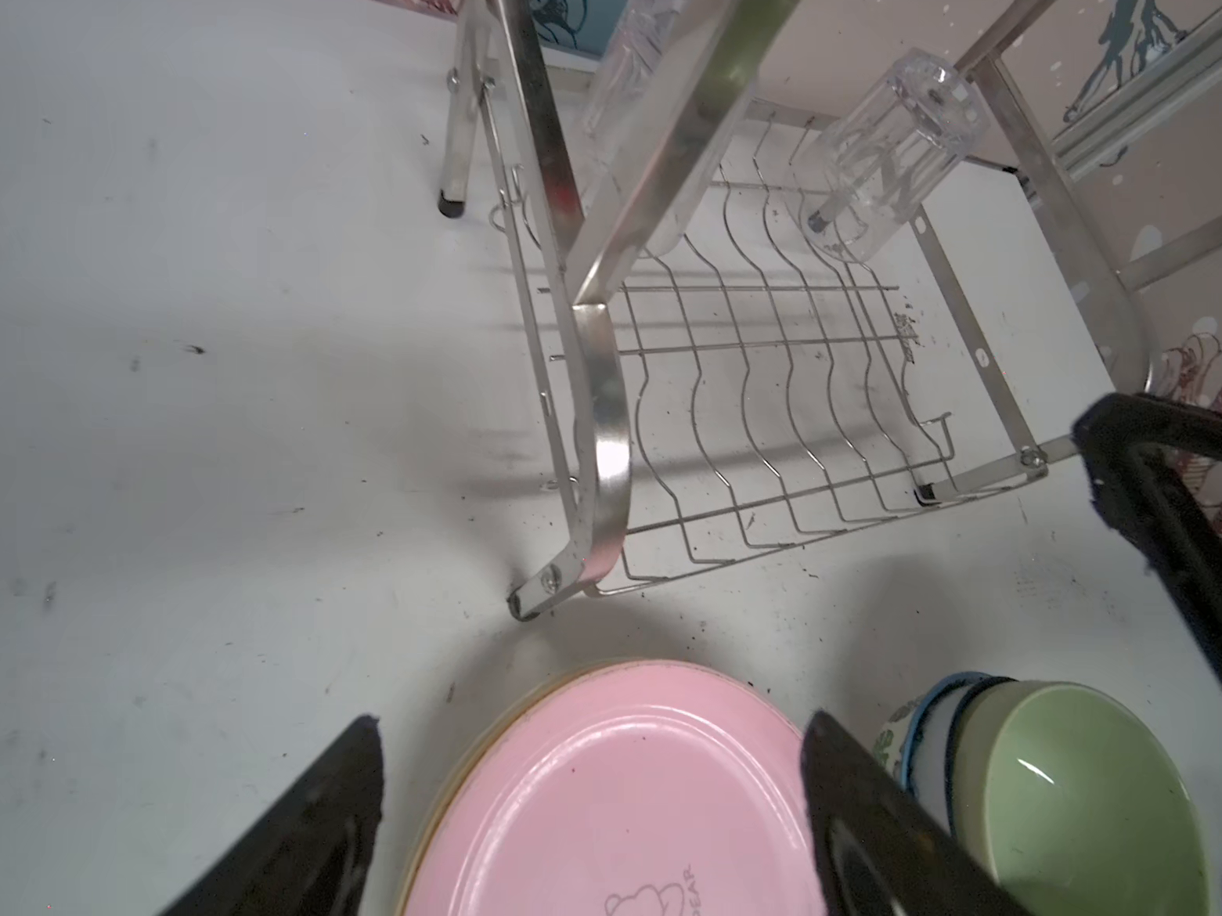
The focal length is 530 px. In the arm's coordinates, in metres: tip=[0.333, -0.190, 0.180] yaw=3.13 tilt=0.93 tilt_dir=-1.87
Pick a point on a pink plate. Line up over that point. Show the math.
Pink plate: pixel (631, 806)
Where the gripper would land: (453, 705)
Error right in the image ≈ 0.076 m
Error up in the image ≈ -0.038 m
Image right, in the arm's axes = (cos(yaw), sin(yaw)) = (cos(3.13), sin(3.13)) = (-1.000, 0.012)
Image up, in the arm's axes = (-sin(yaw), cos(yaw)) = (-0.012, -1.000)
Move = error right × image right + error up × image up = 0.076 × (-1.000, 0.012) + (-0.038) × (-0.012, -1.000) = (-0.076, 0.039) m
Goal = tip + move = (0.333, -0.190) + (-0.076, 0.039) = (0.257, -0.151) m
Distance to move = √((-0.076)² + 0.039²) = 0.085 m
Lined up before moving (within 0.02 m)? 0.085 ≥ 0.02, so no
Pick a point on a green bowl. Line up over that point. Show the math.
Green bowl: pixel (1075, 823)
Where the gripper would land: (453, 705)
Error right in the image ≈ 0.295 m
Error up in the image ≈ -0.054 m
Image right, in the arm's axes = (cos(yaw), sin(yaw)) = (cos(3.13), sin(3.13)) = (-1.000, 0.012)
Image up, in the arm's axes = (-sin(yaw), cos(yaw)) = (-0.012, -1.000)
Move = error right × image right + error up × image up = 0.295 × (-1.000, 0.012) + (-0.054) × (-0.012, -1.000) = (-0.294, 0.058) m
Goal = tip + move = (0.333, -0.190) + (-0.294, 0.058) = (0.039, -0.132) m
Distance to move = √((-0.294)² + 0.058²) = 0.300 m
Lined up before moving (within 0.02 m)? 0.300 ≥ 0.02, so no
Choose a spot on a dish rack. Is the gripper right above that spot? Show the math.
Dish rack: pixel (736, 359)
Where the gripper would land: (453, 705)
Error right in the image ≈ 0.173 m
Error up in the image ≈ 0.199 m
Image right, in the arm's axes = (cos(yaw), sin(yaw)) = (cos(3.13), sin(3.13)) = (-1.000, 0.012)
Image up, in the arm's axes = (-sin(yaw), cos(yaw)) = (-0.012, -1.000)
Move = error right × image right + error up × image up = 0.173 × (-1.000, 0.012) + 0.199 × (-0.012, -1.000) = (-0.175, -0.197) m
Goal = tip + move = (0.333, -0.190) + (-0.175, -0.197) = (0.158, -0.387) m
Distance to move = √((-0.175)² + (-0.197)²) = 0.264 m
Lined up (within 0.02 m)? 0.264 ≥ 0.02, so no
